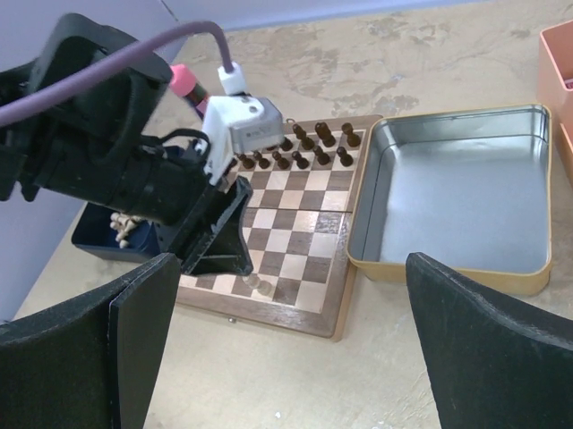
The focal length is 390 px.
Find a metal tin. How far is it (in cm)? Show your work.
Pixel: (453, 200)
Edge pixels: (358, 198), (549, 199)
Size in pixels = √((549 - 358)² + (199 - 198)²) = 191 px
Actual size ≈ 19.2 cm
Distance = focal length × actual size / size in pixels = 390 × 19.2 / 191 = 39.2 cm
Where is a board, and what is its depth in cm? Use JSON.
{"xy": [297, 218], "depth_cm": 48.2}
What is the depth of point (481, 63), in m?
0.495
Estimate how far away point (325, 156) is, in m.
0.499
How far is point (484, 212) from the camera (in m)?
0.406
